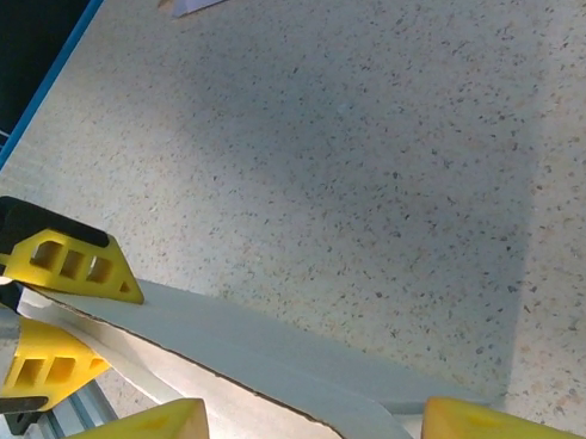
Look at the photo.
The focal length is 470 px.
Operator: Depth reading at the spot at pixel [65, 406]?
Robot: 385 mm
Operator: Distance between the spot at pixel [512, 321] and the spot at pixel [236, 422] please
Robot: 153 mm
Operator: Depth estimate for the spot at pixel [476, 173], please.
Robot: 257 mm
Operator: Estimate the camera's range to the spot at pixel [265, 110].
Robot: 374 mm
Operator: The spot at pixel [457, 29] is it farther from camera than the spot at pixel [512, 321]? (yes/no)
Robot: yes
